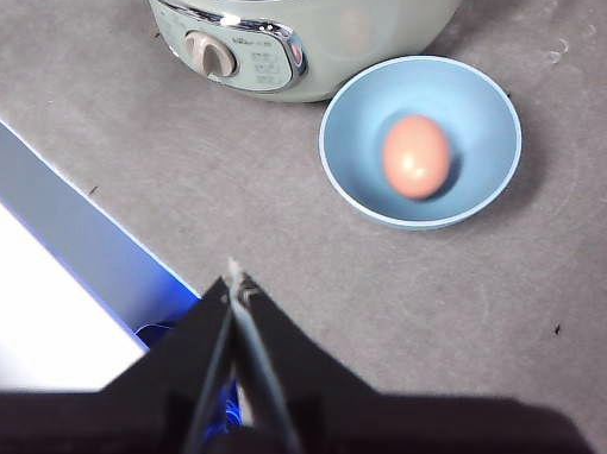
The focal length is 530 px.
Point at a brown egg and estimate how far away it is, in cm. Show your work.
Position in the image: (414, 150)
Opposite edges: (415, 115), (415, 197)
Size in pixels = 197 - 115 = 82 px
Physical size: about 5.6 cm
Depth = focal length * physical size / size in pixels = 530 * 5.6 / 82 = 36.2 cm
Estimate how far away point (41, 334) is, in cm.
41.5
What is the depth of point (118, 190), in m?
0.439
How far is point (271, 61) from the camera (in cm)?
34.6
